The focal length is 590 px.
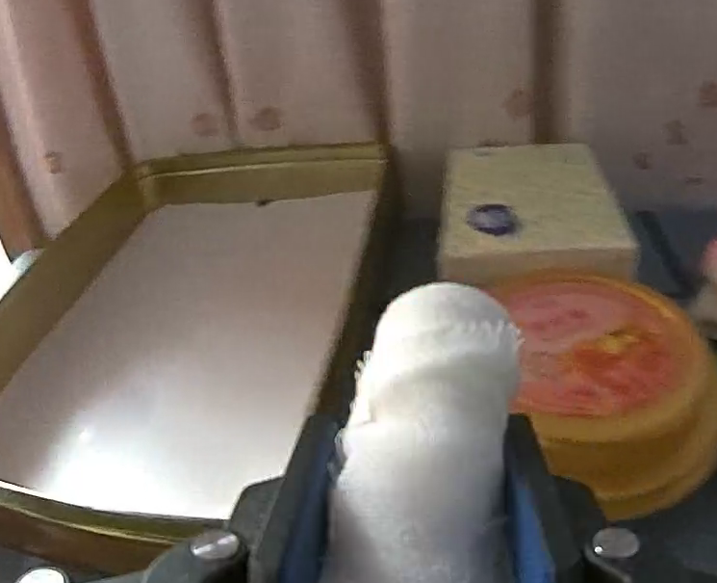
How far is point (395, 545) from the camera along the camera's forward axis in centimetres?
9.0

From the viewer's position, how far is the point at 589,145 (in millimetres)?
356

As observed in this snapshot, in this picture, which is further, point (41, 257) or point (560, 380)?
point (41, 257)

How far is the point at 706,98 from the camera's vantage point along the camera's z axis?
1.048 ft

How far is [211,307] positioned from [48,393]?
10.4 cm

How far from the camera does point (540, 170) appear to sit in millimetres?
313

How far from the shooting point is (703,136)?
13.31 inches

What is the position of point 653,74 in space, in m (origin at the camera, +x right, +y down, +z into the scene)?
(0.183, -0.137, 0.318)

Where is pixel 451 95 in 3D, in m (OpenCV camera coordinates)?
(0.055, -0.119, 0.341)

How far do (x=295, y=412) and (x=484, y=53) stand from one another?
0.227 m

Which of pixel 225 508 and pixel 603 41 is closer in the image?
pixel 225 508

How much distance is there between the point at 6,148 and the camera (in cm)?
42.6

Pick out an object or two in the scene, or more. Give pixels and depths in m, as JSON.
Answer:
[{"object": "gold tin", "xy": [145, 359], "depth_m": 0.293}]

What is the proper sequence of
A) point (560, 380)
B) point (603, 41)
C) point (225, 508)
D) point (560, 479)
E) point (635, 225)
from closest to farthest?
point (560, 479), point (560, 380), point (225, 508), point (603, 41), point (635, 225)

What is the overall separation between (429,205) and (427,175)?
0.021 metres

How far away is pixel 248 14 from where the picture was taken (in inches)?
12.49

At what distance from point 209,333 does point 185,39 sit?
187 millimetres

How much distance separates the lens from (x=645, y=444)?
0.162 meters
